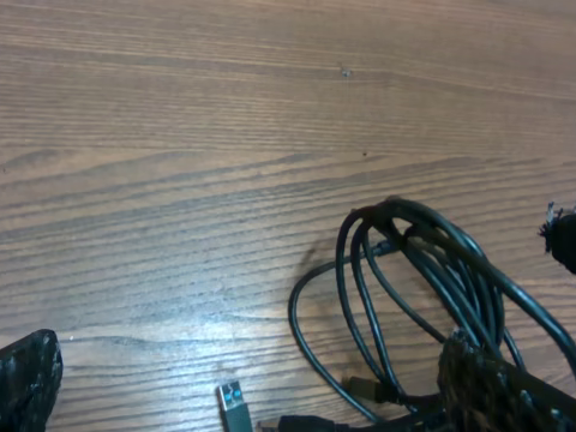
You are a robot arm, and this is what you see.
**the spot at pixel (252, 192) vs the spot at pixel (336, 41), which is further away**
the spot at pixel (336, 41)

**the spot at pixel (381, 291) vs the spot at pixel (298, 120), which is further away**
the spot at pixel (298, 120)

**Checking: how far is the spot at pixel (538, 277) from the spot at pixel (381, 291)? (Unit: m)**
~0.155 m

**What's the distance to the spot at pixel (261, 79) from the camera position? (Unit: m)**
~0.336 m

**The spot at pixel (538, 277) — depth? (Unit: m)**
~0.342 m

**Measure the straight-line distance from the spot at pixel (298, 120) to the spot at pixel (252, 192). (Unit: m)**
~0.085 m

